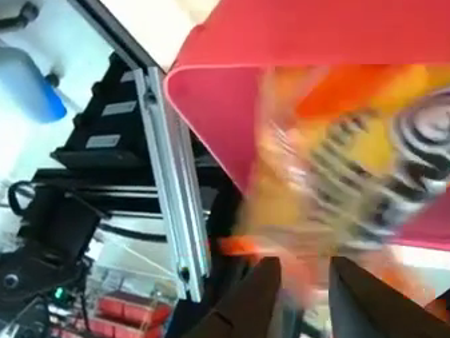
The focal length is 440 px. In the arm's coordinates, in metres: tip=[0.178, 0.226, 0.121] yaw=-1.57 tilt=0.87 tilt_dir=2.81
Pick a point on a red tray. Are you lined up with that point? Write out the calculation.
Red tray: pixel (321, 15)
Going straight down, the gripper lands at: (343, 197)
Error right in the image ~ -0.025 m
Error up in the image ~ 0.009 m
Image right, in the arm's axes = (cos(yaw), sin(yaw)) = (cos(-1.57), sin(-1.57)) = (0.001, -1.000)
Image up, in the arm's axes = (-sin(yaw), cos(yaw)) = (1.000, 0.001)
Move = error right * image right + error up * image up = -0.025 * (0.001, -1.000) + 0.009 * (1.000, 0.001) = (0.009, 0.025) m
Target = tip + move = (0.178, 0.226) + (0.009, 0.025) = (0.187, 0.251) m
Length of the move = sqrt(0.009**2 + 0.025**2) = 0.027 m
Lined up (within 0.02 m)? 0.027 >= 0.02, so no
